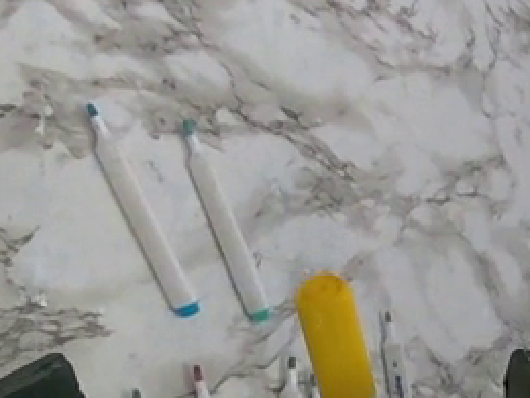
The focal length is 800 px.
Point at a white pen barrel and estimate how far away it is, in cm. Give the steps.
Position in the image: (221, 213)
Edges: (196, 154), (260, 313)
Span in the image = √((260 - 196)² + (313 - 154)²) = 171 px
Actual span ≈ 9.1 cm
Depth = focal length · actual span / span in the image = 800 · 9.1 / 171 = 42.6 cm
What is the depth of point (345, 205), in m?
0.506
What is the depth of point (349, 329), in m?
0.174
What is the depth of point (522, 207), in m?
0.688
